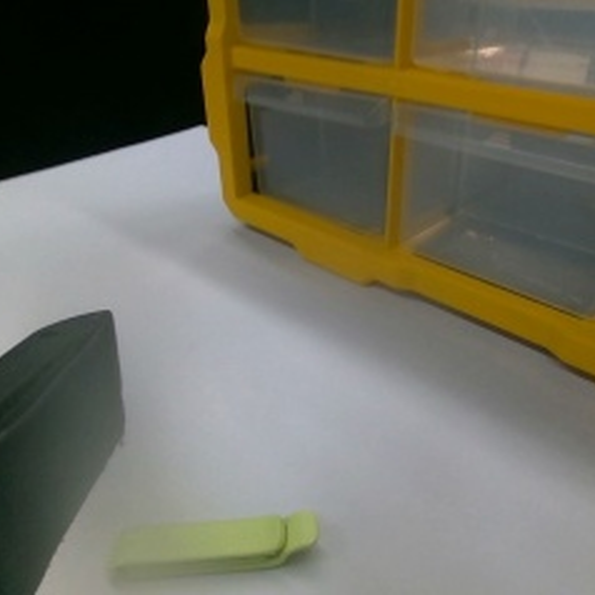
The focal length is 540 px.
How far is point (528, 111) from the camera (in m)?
0.22
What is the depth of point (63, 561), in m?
0.17
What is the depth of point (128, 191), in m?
0.44
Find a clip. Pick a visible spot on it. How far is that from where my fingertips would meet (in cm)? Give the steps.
Where the fingertips would meet: pixel (371, 336), depth ~ 11.2 cm
Clip: pixel (216, 546), depth ~ 17.0 cm
Ahead = object depth - fingertip depth = 17.0 - 11.2 = 5.8 cm
Right of the fingertips ~ -4.4 cm
Down from the fingertips ~ 7.1 cm
Straight-line distance = sqrt(ahead**2 + right**2 + down**2) = sqrt(5.8**2 + (-4.4)**2 + 7.1**2) = 10.2 cm
